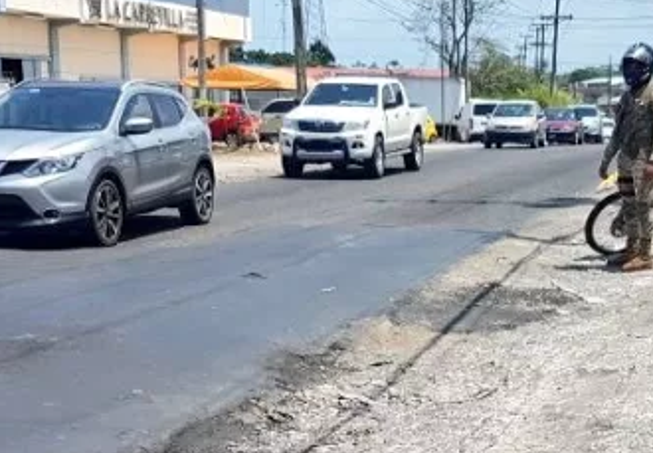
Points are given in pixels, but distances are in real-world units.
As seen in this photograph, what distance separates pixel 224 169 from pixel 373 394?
1946 cm

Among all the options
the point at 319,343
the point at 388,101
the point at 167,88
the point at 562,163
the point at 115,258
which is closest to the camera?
the point at 319,343

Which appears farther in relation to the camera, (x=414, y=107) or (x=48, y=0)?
(x=48, y=0)

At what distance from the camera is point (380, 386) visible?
6.66 metres

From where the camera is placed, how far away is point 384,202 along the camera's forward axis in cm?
1698

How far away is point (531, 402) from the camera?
6.11m

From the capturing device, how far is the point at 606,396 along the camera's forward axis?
19.8 ft

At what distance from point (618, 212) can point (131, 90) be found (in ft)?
17.5

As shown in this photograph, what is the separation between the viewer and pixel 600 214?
1076 cm

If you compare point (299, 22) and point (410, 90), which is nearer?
point (299, 22)

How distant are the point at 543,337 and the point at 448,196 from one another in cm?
1046

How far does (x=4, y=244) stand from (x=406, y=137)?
1335 cm

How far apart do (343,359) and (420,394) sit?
900mm

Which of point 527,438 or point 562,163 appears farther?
point 562,163

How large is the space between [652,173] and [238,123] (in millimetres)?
23712

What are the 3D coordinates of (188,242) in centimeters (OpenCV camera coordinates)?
(-143, 17, 1216)

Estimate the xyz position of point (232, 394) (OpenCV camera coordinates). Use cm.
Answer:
(-51, 92, 630)

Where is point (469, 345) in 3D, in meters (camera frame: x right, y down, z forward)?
(0.97, 0.80, 7.66)

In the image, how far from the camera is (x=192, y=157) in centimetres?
1366

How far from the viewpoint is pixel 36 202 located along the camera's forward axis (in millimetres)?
10763

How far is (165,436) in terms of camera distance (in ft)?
18.2

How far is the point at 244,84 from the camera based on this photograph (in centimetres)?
4455

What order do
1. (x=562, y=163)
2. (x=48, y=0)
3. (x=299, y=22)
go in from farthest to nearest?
(x=48, y=0) → (x=299, y=22) → (x=562, y=163)
